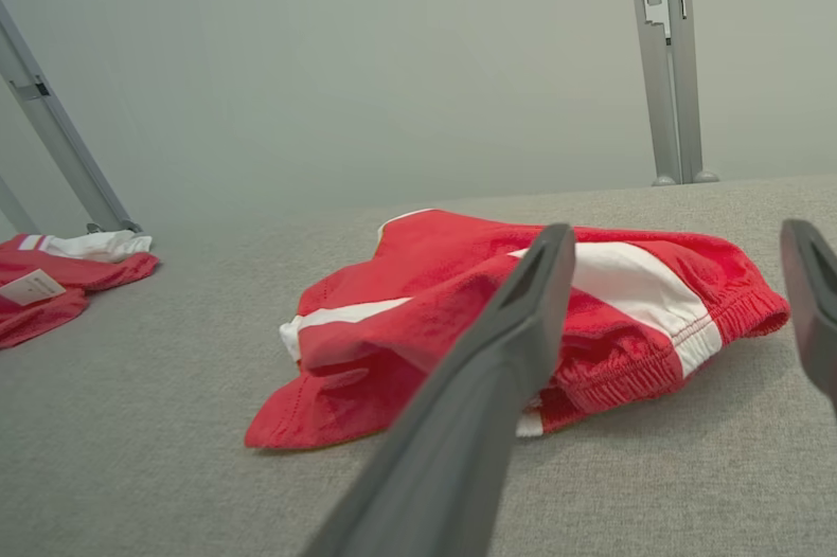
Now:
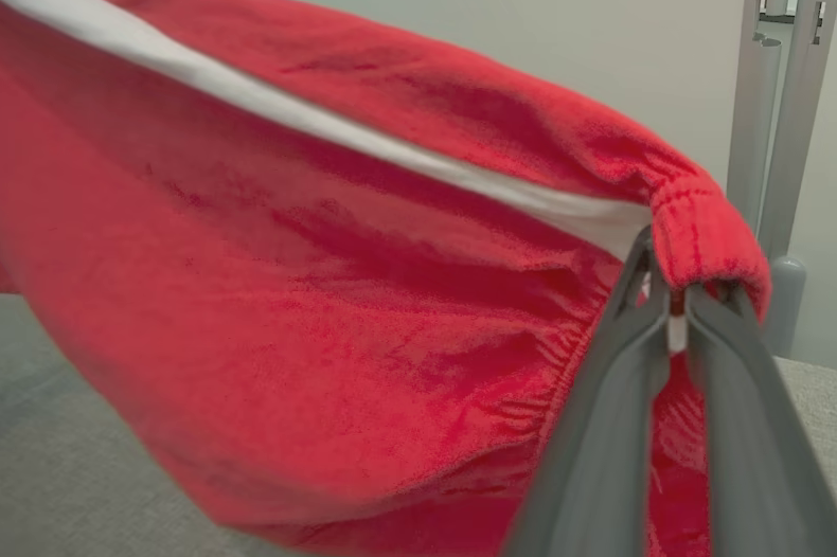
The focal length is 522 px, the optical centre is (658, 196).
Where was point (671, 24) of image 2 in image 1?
[591, 25]
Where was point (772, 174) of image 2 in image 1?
[680, 112]
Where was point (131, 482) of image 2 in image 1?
hidden
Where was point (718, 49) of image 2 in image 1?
[625, 34]
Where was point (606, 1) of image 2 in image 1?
[545, 18]
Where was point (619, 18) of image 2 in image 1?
[556, 28]
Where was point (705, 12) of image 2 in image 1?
[611, 12]
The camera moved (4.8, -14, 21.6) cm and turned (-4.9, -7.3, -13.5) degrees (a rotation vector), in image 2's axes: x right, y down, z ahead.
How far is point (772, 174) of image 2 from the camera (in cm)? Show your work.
Same point in image 1: (680, 112)
Lens distortion: small
Corrected for the turn = (680, 112) rotated by (4.9, 7.3, 13.5) degrees = (773, 80)
Parallax in y = 80 - 174 = -94 px
Pixels from centre = 80 - 196 = -116 px
Depth = (focal length · move down - pixels from centre · move ahead) / parallax = (522 · (-14) - (-116) · 21.6) / (-94) = (-7308 - (-2505.6)) / (-94) = -4802.4 / (-94) = 51.1 cm
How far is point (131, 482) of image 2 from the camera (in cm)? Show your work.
Same point in image 1: hidden, so can't triangulate
Depth by eye ≈ 20.0 cm
